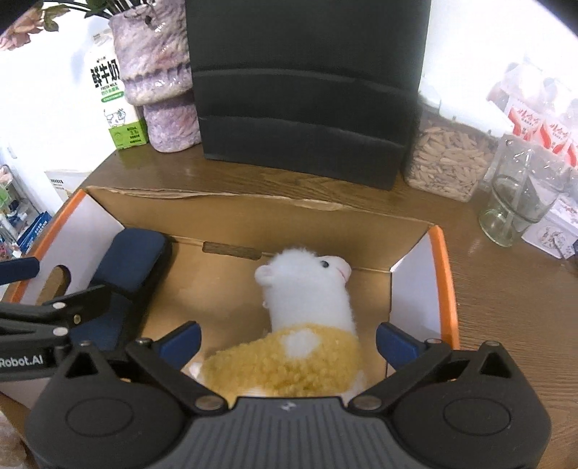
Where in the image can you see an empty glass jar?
(517, 195)

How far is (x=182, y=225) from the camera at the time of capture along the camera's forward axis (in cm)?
23.5

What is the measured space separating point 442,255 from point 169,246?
223 mm

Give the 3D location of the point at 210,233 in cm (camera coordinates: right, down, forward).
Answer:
(-7.2, -2.4, 23.6)

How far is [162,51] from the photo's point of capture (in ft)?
0.742

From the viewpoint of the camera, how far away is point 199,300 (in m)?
0.219

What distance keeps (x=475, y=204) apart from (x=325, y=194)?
0.203 meters

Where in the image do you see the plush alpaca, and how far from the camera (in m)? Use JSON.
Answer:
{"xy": [307, 310], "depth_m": 0.157}

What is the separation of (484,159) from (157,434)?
13.49 inches

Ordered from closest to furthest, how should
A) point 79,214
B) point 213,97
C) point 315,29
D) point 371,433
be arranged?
point 371,433 → point 315,29 → point 79,214 → point 213,97

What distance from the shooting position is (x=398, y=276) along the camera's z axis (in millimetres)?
209

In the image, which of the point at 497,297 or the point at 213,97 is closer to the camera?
the point at 497,297

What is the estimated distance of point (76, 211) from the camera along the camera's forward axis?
0.205m

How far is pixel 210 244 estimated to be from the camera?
25.0cm

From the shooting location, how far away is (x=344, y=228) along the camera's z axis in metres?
0.196

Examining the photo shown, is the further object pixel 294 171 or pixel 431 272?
pixel 294 171

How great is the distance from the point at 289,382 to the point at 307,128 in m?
0.258

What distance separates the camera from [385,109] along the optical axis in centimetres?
22.6

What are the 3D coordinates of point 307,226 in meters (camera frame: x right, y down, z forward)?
(0.013, -0.026, 0.203)
